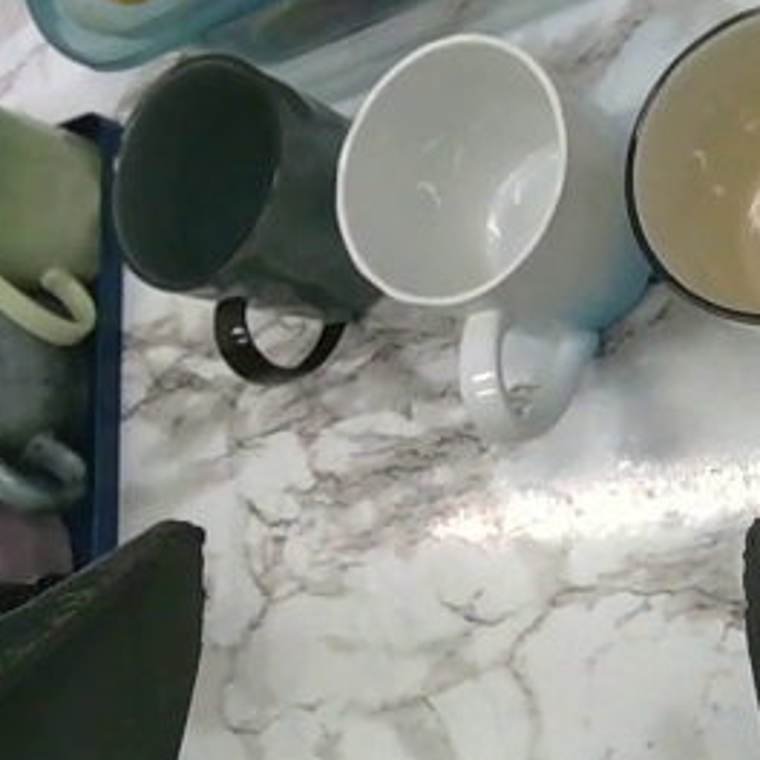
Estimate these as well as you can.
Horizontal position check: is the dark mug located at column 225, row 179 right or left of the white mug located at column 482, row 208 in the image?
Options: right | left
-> left
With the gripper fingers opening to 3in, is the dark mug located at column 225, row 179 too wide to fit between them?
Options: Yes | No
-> Yes
